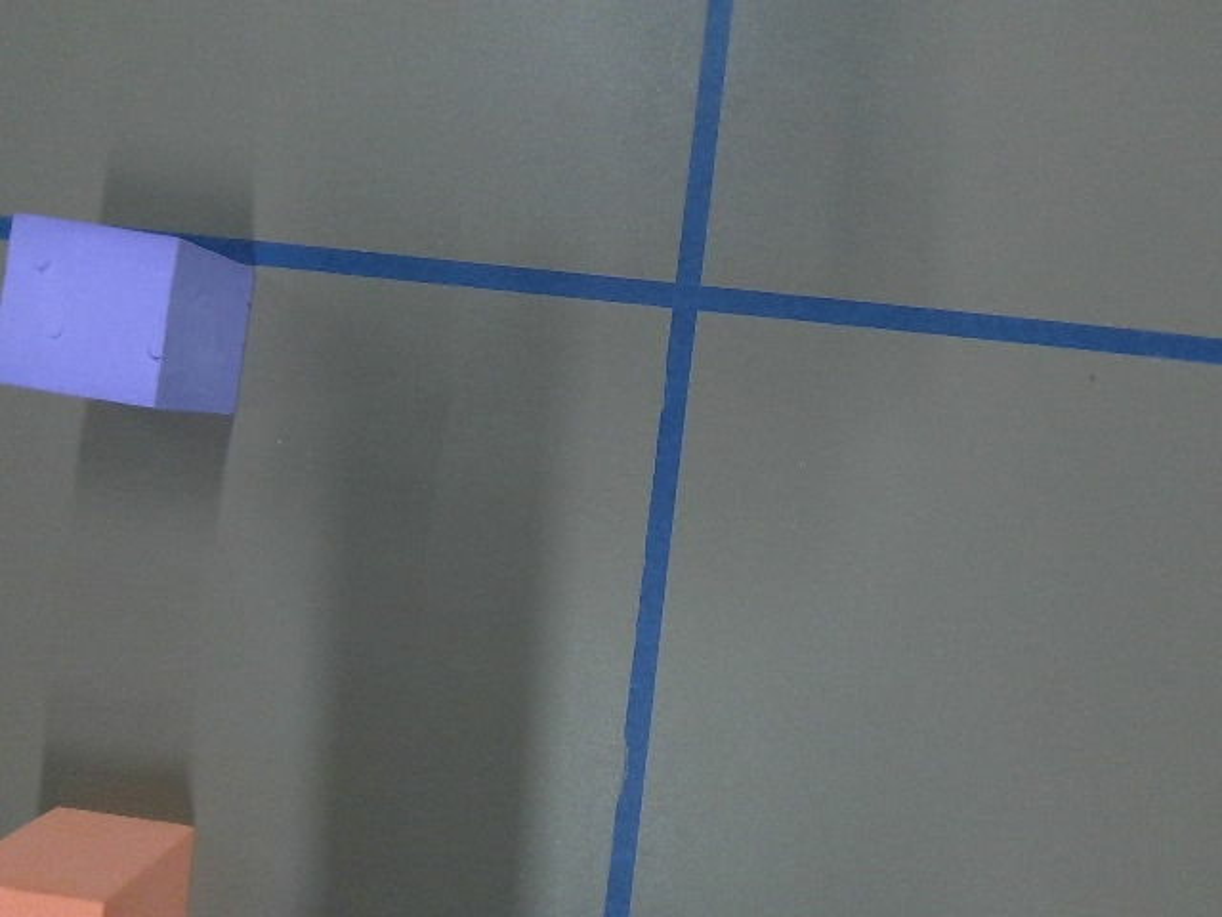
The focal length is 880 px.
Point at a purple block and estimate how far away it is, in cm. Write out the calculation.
Location: (128, 316)
Edges: (111, 399), (136, 231)
Apparent span = √((136 − 111)² + (399 − 231)²) = 170 px
Physical span ≈ 6.0 cm
Depth = focal length × physical span / apparent span = 880 × 6.0 / 170 = 31.1 cm
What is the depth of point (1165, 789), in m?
0.356
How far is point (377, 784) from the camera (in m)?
0.366
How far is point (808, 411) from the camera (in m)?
0.360
